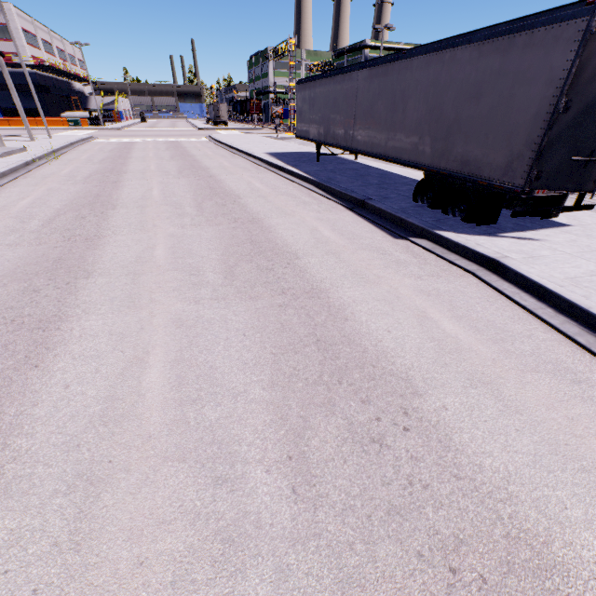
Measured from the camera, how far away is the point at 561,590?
5.95 ft

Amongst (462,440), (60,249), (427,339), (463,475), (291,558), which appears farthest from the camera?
(60,249)

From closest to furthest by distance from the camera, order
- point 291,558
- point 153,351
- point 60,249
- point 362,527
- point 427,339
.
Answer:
point 291,558, point 362,527, point 153,351, point 427,339, point 60,249

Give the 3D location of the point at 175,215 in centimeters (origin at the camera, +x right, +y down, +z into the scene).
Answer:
(-340, -229, 827)

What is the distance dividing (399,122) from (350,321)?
25.3 ft

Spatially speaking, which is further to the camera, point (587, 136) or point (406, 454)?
point (587, 136)

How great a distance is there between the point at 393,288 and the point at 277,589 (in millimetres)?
4087

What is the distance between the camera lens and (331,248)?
21.0ft

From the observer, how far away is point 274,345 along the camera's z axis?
3.70 m

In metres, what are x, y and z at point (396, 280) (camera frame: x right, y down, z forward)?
(1.71, -0.30, 5.20)

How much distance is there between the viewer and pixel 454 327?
13.3 feet

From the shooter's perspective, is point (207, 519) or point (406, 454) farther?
point (406, 454)

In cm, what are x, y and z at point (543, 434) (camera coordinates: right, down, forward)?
(223, 124, 271)

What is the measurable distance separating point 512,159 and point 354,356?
549 centimetres

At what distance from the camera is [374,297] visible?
4.71 m

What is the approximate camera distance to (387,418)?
283cm

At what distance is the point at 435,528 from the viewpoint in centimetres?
208

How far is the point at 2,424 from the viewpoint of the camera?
2.73 meters

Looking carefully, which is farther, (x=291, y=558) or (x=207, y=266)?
(x=207, y=266)

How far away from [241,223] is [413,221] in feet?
14.1

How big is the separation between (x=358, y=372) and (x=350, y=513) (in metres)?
1.41

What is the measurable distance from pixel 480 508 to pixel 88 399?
3.56 m

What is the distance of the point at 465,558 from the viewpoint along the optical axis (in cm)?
194
